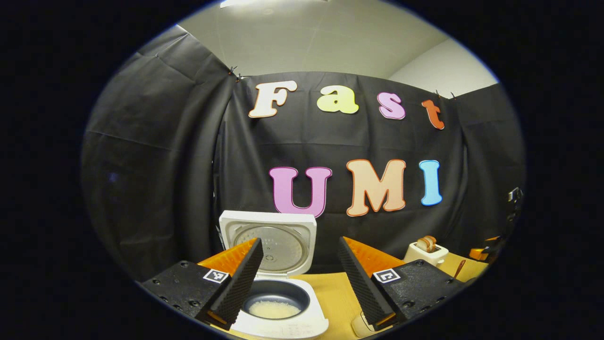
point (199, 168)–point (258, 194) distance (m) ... 0.330
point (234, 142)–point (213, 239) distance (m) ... 0.592
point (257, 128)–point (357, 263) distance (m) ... 0.814
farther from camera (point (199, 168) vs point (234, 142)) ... point (234, 142)
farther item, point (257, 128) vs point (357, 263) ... point (257, 128)
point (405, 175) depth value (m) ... 0.643
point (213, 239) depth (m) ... 0.610
